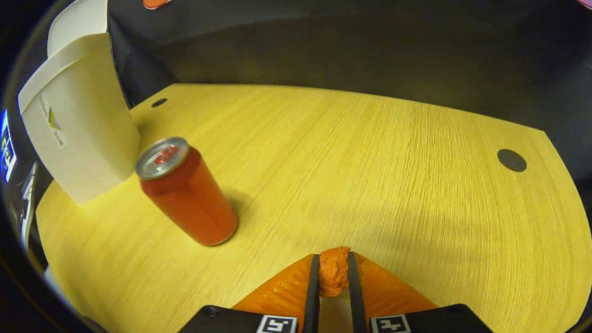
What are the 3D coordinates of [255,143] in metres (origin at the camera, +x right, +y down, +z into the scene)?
(-0.061, -0.038, 0.327)

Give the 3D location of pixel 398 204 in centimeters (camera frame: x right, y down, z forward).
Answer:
(10.7, 4.7, 21.6)

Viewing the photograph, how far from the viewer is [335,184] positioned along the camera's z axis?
25.0 centimetres

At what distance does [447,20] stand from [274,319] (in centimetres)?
41.1

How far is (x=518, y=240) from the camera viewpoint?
0.14m

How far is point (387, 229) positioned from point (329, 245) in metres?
0.06

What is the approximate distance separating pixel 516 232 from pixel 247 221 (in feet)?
0.99

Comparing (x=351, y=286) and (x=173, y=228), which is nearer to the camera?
(x=351, y=286)

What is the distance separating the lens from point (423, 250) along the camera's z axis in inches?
6.72

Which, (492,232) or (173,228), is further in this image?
(173,228)

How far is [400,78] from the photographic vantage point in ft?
1.12

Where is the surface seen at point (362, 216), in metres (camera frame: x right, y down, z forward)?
(0.065, 0.058, 0.213)

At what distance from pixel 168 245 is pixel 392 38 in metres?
0.46

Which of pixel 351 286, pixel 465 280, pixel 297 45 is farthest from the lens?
pixel 297 45

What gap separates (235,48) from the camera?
0.42 metres

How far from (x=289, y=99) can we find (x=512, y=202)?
1.384ft

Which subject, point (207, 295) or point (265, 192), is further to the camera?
point (265, 192)

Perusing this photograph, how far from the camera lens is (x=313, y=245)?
0.20m

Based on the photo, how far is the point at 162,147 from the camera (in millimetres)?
163

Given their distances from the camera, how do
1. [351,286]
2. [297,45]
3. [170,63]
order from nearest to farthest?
[351,286]
[297,45]
[170,63]

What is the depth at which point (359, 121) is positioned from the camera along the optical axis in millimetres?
335

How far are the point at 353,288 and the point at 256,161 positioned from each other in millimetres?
232

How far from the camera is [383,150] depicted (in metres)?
0.28
